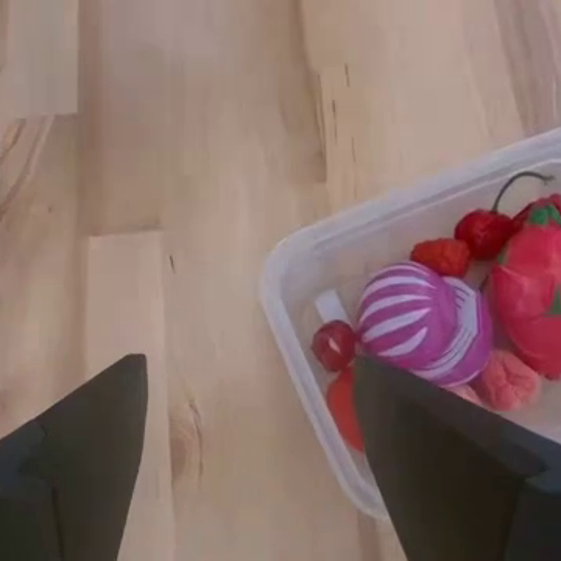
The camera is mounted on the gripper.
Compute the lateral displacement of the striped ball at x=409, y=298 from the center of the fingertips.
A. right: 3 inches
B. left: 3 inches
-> A
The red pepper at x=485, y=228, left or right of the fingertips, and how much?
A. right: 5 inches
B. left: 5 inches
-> A
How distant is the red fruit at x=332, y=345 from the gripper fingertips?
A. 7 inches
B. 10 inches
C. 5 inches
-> C
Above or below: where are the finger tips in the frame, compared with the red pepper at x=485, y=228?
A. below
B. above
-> A
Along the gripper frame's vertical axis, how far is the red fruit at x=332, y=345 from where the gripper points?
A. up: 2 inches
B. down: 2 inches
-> B
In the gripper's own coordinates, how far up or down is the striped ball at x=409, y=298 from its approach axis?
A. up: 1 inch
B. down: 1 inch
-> B
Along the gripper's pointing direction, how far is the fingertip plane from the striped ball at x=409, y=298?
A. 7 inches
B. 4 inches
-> B
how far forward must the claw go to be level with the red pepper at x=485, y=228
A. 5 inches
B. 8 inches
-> A
